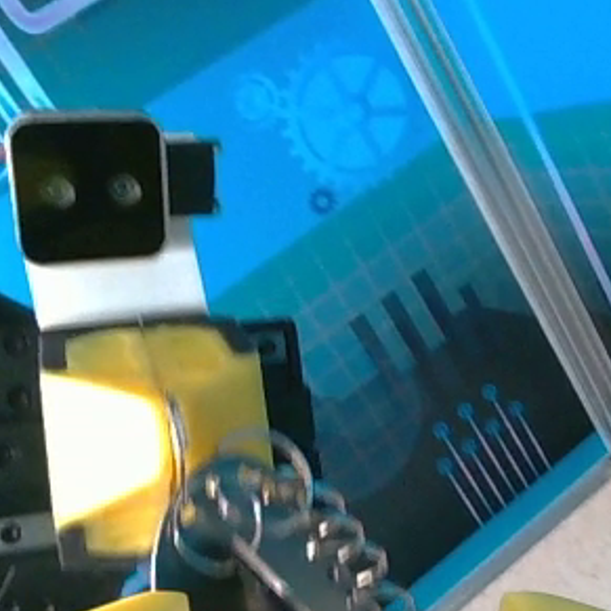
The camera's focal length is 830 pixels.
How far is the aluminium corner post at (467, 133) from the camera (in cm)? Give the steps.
Physical size ≈ 5.4 cm
Edges: (445, 144), (492, 121)
Size in the image = √((492 - 445)² + (144 - 121)²) = 52 px
Depth = focal length × physical size / size in the image = 830 × 5.4 / 52 = 86.2 cm
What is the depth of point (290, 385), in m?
0.259
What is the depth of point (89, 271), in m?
0.243
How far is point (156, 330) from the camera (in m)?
0.219
